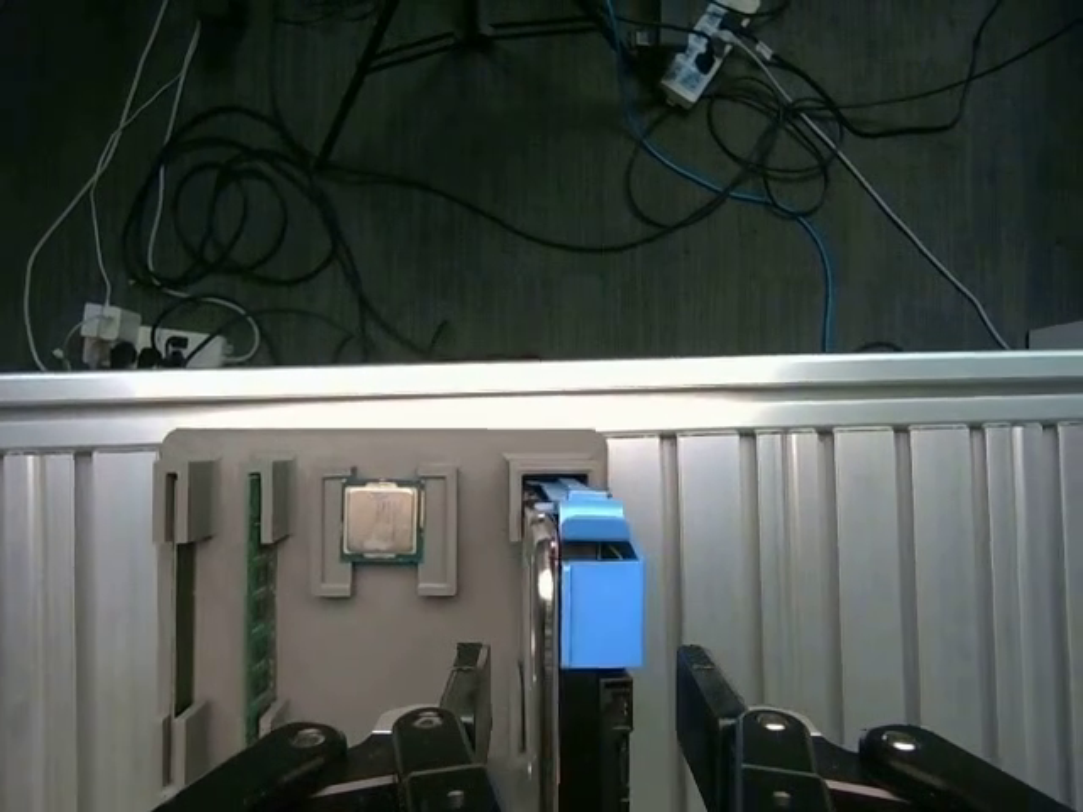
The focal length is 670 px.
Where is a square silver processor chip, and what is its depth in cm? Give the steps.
Location: (381, 511)
Opposite edges: (380, 560), (383, 481)
Size in the image = √((383 − 380)² + (560 − 481)²) = 79 px
True size ≈ 3.6 cm
Depth = focal length × true size ÷ size in the image = 670 × 3.6 ÷ 79 = 30.5 cm
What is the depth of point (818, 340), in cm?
118.0
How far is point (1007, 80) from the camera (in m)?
1.199
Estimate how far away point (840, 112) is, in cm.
118.8
